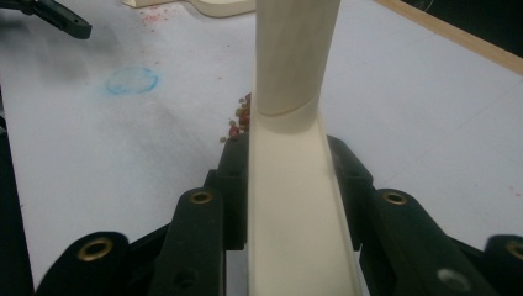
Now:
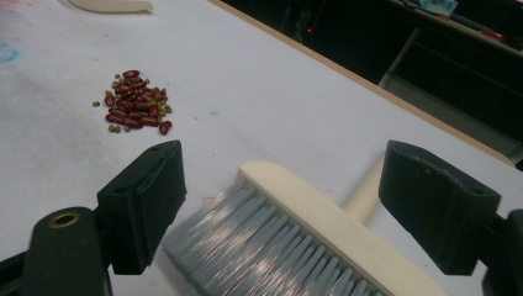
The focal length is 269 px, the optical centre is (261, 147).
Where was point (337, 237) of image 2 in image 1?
out of view
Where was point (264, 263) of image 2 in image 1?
out of view
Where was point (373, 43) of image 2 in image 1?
out of view
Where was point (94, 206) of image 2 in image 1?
hidden
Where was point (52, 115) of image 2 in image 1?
[185, 152]
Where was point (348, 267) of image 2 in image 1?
out of view
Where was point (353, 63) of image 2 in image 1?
[511, 21]
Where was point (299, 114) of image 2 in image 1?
[448, 143]
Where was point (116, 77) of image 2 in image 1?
[240, 101]
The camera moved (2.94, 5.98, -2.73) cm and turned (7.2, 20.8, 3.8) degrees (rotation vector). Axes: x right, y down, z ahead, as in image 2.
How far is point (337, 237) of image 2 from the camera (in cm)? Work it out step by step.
Same point in image 1: out of view, so can't triangulate
Depth ≈ 16.3 cm
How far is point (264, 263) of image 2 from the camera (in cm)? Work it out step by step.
Same point in image 1: out of view, so can't triangulate
Depth ≈ 15.3 cm
